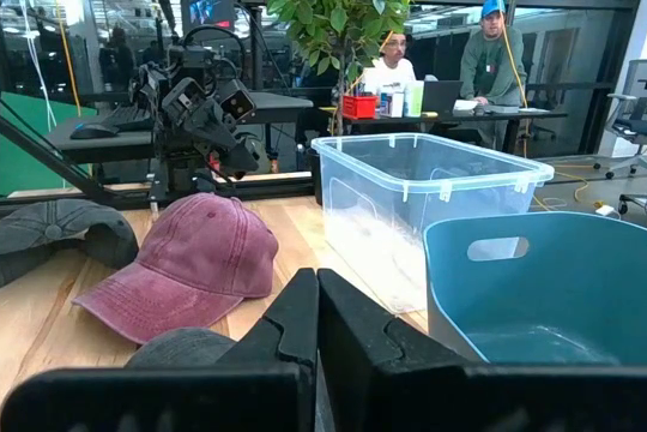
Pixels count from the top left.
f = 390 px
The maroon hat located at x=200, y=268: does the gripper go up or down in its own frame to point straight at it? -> down
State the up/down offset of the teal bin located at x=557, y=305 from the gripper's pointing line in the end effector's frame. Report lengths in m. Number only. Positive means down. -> 0.151
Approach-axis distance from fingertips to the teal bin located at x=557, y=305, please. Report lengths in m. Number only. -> 0.215
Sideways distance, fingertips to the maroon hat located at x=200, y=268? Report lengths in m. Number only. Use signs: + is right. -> -0.098
